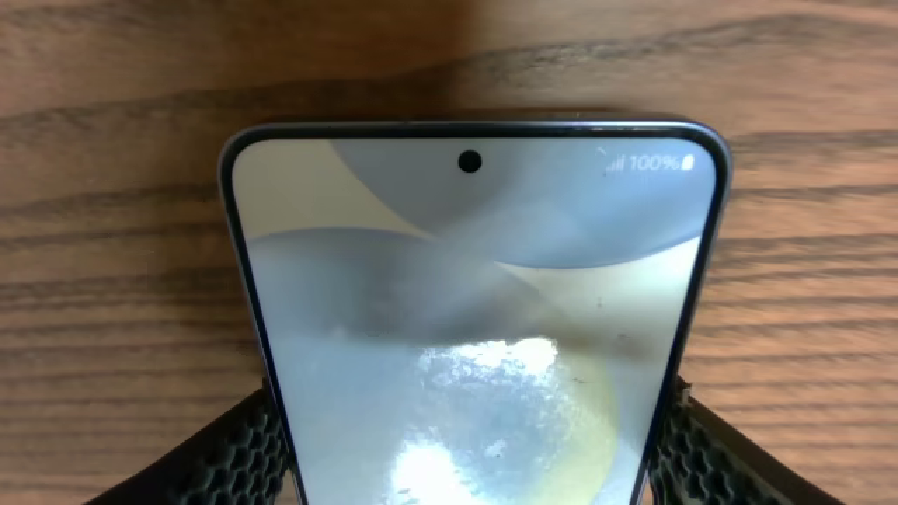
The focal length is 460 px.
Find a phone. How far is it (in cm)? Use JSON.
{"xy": [472, 254], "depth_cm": 7.0}
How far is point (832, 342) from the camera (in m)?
0.103
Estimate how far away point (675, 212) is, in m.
0.066
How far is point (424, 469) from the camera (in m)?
0.090
